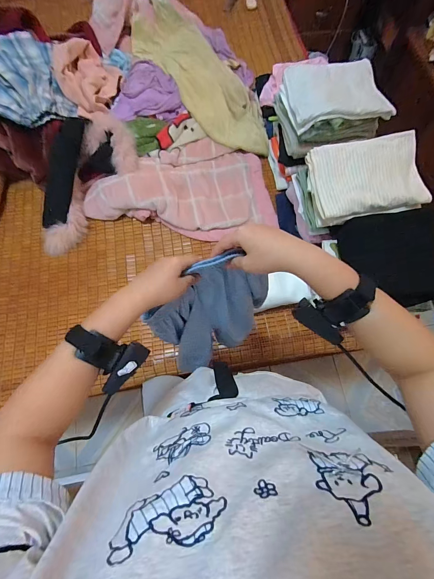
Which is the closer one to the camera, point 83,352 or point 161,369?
point 83,352

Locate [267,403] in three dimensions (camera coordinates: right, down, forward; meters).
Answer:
(0.064, 0.145, 0.359)

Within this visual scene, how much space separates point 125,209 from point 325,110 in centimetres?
68.6

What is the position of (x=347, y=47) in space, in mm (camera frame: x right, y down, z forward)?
(811, -1501, 1750)

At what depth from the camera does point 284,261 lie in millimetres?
349

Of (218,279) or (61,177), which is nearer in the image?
(218,279)

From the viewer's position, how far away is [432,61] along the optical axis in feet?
3.867

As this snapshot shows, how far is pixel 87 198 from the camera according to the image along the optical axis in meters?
0.961

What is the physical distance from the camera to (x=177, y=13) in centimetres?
120.1

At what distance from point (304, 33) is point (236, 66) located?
1.050m

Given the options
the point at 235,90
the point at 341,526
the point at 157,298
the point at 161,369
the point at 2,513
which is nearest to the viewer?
the point at 341,526

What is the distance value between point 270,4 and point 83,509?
6.444ft

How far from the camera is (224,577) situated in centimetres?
16.0

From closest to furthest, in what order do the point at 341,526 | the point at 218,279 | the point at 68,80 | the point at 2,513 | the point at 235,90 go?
the point at 341,526, the point at 2,513, the point at 218,279, the point at 68,80, the point at 235,90

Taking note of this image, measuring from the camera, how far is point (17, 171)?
105.2 centimetres

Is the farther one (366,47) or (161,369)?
(366,47)

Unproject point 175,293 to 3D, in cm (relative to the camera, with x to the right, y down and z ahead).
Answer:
(-5.8, 0.5, 39.3)

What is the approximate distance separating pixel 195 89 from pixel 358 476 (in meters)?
1.270

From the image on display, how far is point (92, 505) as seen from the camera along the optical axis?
0.797 ft

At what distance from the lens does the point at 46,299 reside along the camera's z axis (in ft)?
3.022

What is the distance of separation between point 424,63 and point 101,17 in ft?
4.547

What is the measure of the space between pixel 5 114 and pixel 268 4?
1316 mm

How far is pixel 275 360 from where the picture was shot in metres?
0.873
